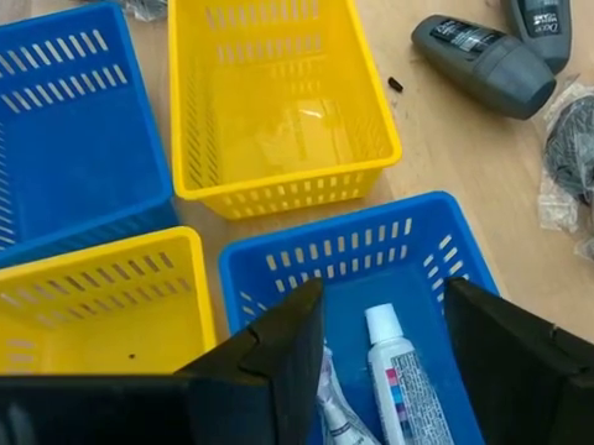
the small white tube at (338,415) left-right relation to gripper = left
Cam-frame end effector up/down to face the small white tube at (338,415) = down
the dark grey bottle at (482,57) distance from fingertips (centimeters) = 21.2
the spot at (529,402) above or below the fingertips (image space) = below
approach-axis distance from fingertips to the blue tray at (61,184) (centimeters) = 15.0
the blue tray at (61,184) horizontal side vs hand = left
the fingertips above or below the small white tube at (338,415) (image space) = above
